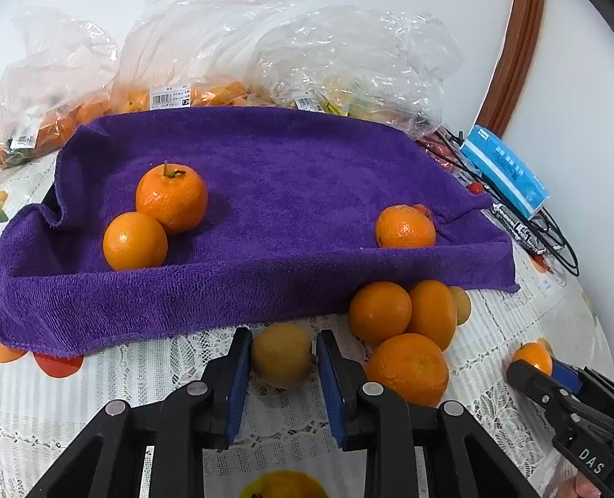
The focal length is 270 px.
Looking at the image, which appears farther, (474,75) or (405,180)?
(474,75)

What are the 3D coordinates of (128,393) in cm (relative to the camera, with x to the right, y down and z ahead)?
(-7.7, 6.3, 8.8)

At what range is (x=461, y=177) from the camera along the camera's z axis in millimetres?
329

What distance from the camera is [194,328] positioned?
0.111 metres

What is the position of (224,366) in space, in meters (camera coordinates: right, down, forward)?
(-0.028, 0.040, 0.084)

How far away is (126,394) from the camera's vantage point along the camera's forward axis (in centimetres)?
8.7

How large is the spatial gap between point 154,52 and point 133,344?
0.880 feet

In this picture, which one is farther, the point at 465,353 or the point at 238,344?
the point at 465,353

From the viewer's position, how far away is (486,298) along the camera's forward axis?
0.610 feet

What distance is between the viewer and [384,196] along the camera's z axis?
9.23 inches

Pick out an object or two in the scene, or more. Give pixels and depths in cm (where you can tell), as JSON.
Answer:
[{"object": "lace tablecloth", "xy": [66, 404]}, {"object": "purple towel", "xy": [270, 174], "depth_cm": 22.0}, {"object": "dull yellow-brown fruit", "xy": [282, 354], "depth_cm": 9.9}]

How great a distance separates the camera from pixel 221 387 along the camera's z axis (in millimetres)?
73

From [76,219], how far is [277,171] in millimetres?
161

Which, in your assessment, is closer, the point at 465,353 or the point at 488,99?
the point at 465,353

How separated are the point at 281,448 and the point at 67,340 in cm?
10.6

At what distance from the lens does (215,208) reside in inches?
6.89

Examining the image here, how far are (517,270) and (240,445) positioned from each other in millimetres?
298

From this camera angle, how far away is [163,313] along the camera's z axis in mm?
99
